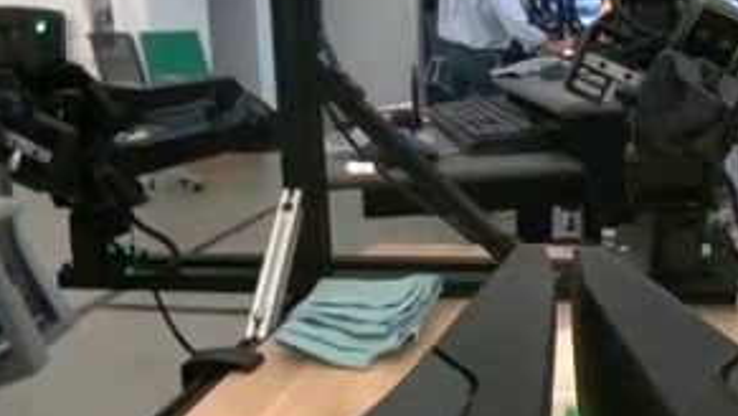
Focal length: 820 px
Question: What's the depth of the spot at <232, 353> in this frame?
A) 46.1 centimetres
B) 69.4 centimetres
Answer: B

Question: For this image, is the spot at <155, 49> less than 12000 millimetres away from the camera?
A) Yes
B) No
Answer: A

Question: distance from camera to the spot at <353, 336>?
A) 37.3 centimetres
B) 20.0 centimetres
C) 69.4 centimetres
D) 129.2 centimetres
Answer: C

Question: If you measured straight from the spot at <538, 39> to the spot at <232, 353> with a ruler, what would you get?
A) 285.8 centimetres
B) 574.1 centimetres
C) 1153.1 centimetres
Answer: A

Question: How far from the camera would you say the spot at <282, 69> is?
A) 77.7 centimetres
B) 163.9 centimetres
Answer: A

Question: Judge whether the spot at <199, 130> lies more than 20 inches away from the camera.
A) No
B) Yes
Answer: B

